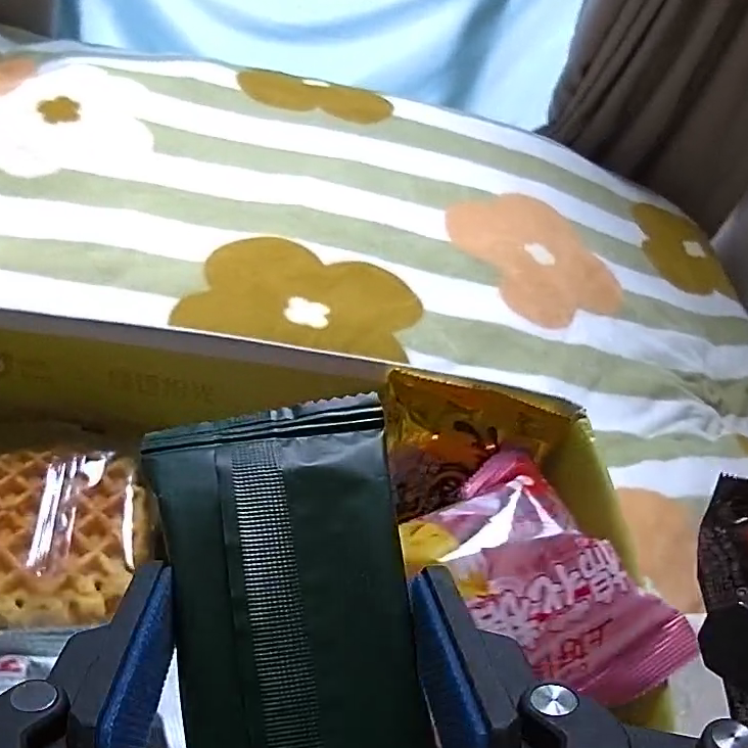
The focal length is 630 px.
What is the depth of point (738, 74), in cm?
92.4
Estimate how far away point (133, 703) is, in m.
0.082
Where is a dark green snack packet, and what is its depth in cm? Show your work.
Position in the image: (295, 663)
Opposite edges: (177, 657), (409, 619)
Size in pixels = √((409 - 177)² + (657 - 619)²) = 235 px
True size ≈ 4.1 cm
Distance = focal length · true size / size in pixels = 630 · 4.1 / 235 = 11.0 cm
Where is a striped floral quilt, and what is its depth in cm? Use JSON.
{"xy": [192, 205], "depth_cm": 74.7}
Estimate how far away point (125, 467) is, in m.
0.246
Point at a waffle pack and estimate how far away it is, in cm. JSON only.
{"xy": [40, 541], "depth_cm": 21.7}
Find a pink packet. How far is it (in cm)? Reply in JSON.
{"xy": [550, 604], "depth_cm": 19.3}
